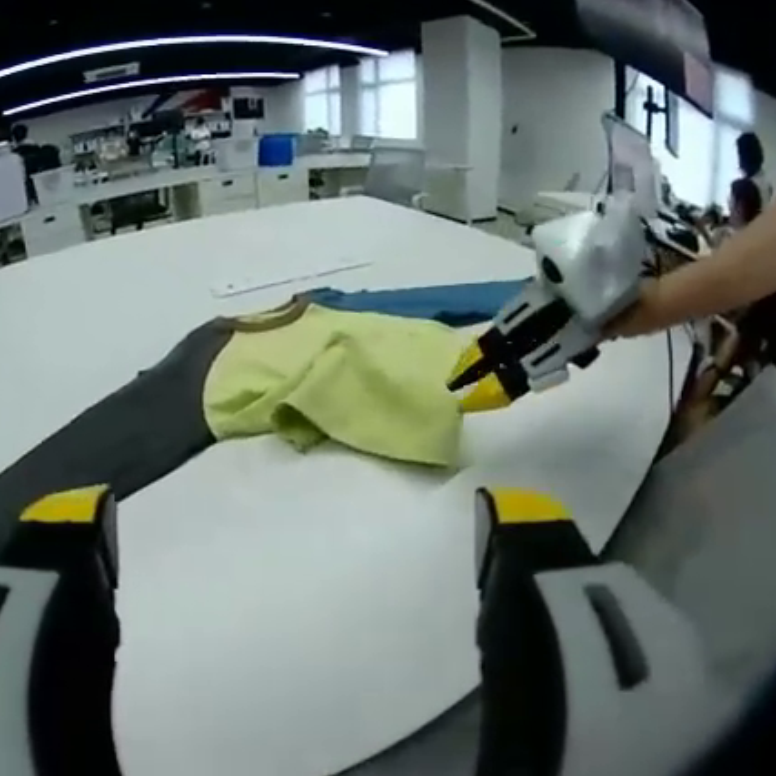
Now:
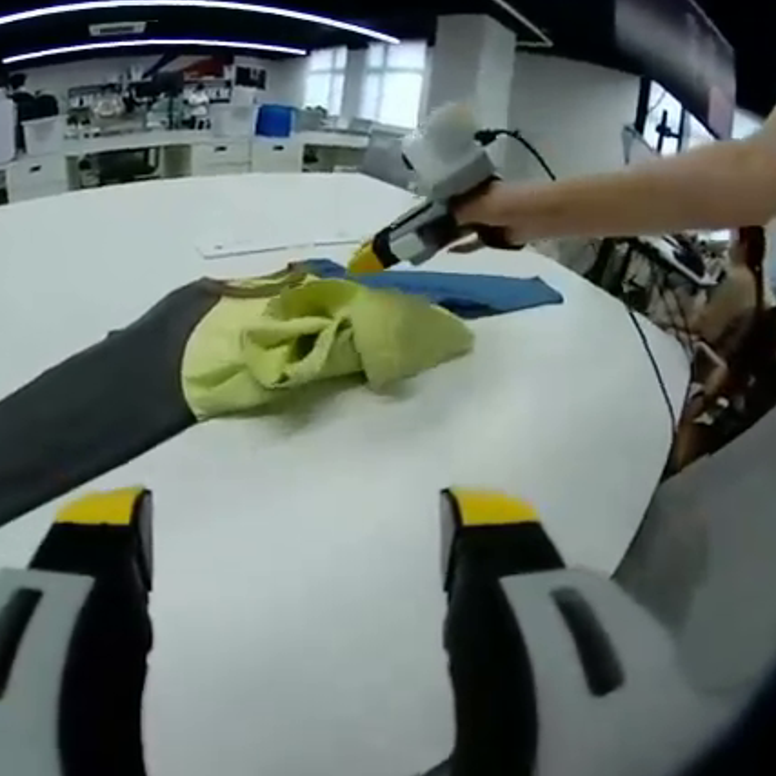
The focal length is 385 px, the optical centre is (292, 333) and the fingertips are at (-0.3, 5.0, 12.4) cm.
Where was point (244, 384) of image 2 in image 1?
[260, 407]
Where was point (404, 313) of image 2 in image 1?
[402, 330]
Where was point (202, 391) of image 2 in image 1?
[224, 416]
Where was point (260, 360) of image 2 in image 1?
[274, 385]
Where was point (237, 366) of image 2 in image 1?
[254, 392]
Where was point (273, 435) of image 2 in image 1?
[289, 449]
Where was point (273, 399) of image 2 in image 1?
[288, 418]
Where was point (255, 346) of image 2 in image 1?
[268, 372]
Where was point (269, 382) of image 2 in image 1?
[282, 404]
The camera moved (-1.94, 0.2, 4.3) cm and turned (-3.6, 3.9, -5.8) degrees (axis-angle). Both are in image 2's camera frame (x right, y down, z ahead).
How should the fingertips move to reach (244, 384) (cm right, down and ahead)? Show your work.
Match in image 1: (260, 407)
Lens distortion: small
Corrected for the turn = (260, 407) rotated by (3.6, -3.9, 5.8) degrees = (228, 378)
Parallax in x = 228 - 244 = -16 px
Pixels from centre = 228 - 292 = -64 px
Depth = (focal length · move right - pixels from centre · move ahead) / parallax = (385 · (-1.94) - (-64) · 4.3) / (-16) = (-746.9 - (-275.2)) / (-16) = -471.7 / (-16) = 29.5 cm
Right of the camera = (x - centre x) · depth / focal length = (244 - 292) · 29.5 / 385 = -3.7 cm
Down from the camera = (y - centre y) · depth / focal length = (384 - 333) · 29.5 / 385 = 3.9 cm
Offset = (right, down, depth) - fingertips = (-3.7, 3.9, 29.5) - (-0.3, 5.0, 12.4) = (-3.4, -1.1, 17.1) cm
Would closing now pinch that exact spot? no
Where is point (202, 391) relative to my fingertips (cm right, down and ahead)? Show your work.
Match in image 1: (224, 416)
Lens distortion: too large to triangulate
Estimated depth ≈ 29.2 cm
Right of the camera ≈ -7.0 cm
Down from the camera ≈ 4.5 cm
Offset = (right, down, depth) - fingertips = (-7.0, 4.5, 29.2) - (-0.3, 5.0, 12.4) = (-6.7, -0.5, 16.8) cm
Would closing now pinch that exact spot? no
